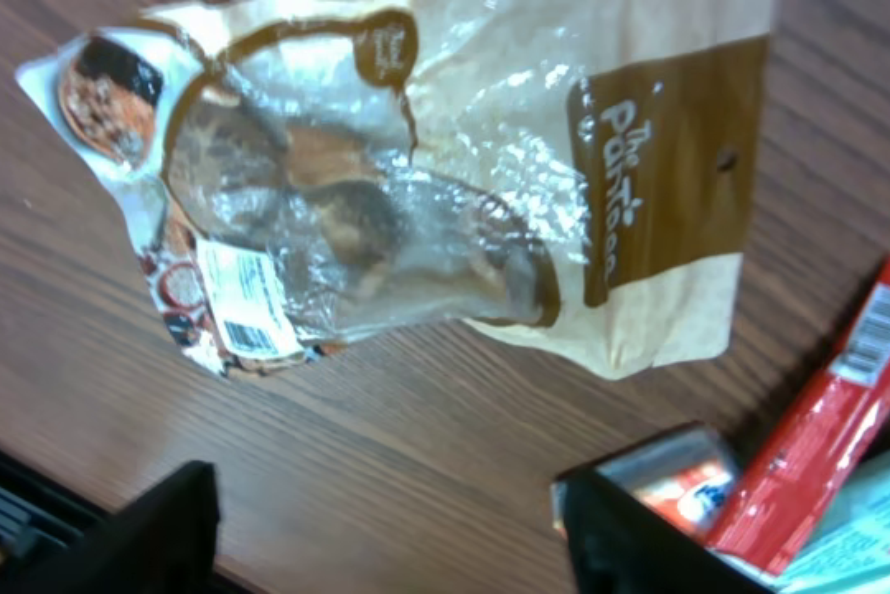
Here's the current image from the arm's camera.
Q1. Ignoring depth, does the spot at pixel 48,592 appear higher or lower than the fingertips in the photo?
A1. Lower.

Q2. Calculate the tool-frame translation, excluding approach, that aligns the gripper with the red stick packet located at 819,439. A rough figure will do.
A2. Right 151 mm, down 54 mm.

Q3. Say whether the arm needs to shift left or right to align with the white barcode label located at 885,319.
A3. Right.

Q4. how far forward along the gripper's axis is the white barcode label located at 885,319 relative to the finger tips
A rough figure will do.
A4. About 86 mm.

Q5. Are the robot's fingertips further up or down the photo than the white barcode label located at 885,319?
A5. Down.

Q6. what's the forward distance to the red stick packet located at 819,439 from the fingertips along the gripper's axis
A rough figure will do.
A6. About 79 mm.

